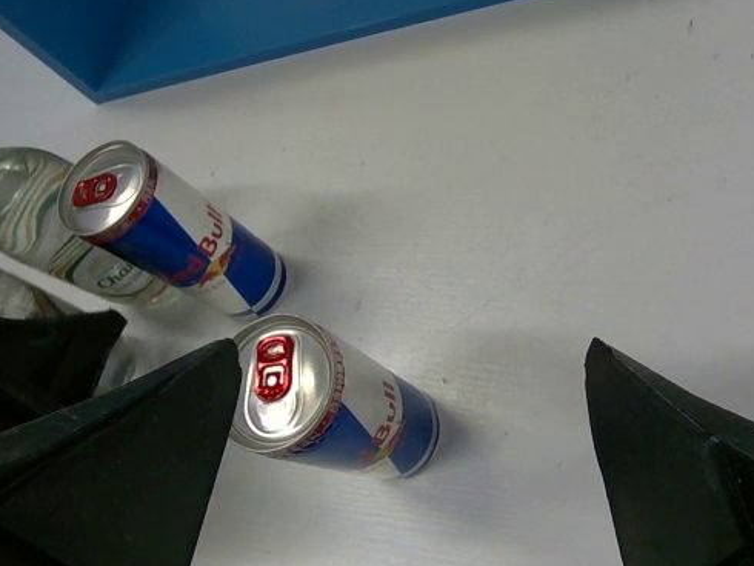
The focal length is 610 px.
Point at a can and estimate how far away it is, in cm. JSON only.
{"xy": [126, 203], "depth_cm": 27.6}
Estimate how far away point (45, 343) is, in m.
0.346
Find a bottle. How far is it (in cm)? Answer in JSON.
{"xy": [6, 188], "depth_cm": 30.8}
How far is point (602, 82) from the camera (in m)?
0.377
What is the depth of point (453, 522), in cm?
31.0
